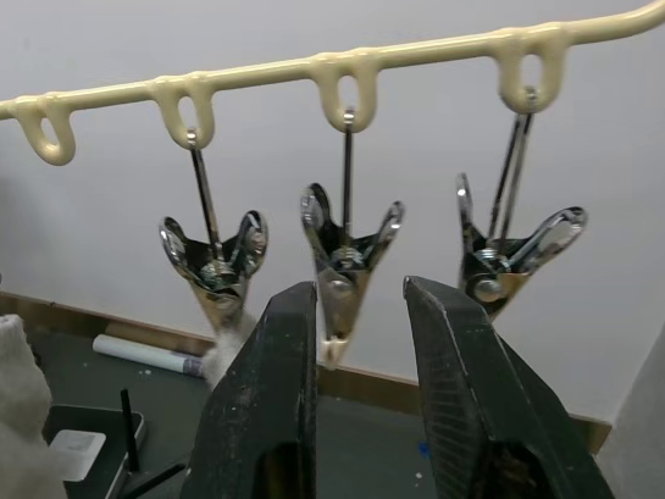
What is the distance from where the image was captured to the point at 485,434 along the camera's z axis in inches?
2.47

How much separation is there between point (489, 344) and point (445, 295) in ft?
0.049

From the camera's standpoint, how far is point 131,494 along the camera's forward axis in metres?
0.862

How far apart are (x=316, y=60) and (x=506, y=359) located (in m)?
0.121

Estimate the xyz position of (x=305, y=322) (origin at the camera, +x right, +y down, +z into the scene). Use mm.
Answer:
(-4, 12, 78)

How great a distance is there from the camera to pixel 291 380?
6.8 cm

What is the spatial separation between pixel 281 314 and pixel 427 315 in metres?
0.026

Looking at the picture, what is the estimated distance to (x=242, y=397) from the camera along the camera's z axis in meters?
0.066

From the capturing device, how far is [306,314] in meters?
0.080

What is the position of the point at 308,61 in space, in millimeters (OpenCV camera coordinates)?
(-8, -63, 160)

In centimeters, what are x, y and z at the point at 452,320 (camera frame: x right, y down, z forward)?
(1.9, 1.1, 7.7)

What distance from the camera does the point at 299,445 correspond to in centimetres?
6.1

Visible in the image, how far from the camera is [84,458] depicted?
2.887ft

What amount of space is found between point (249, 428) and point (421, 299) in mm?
43

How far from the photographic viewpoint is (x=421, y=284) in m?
0.096

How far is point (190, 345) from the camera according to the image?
3.701 ft
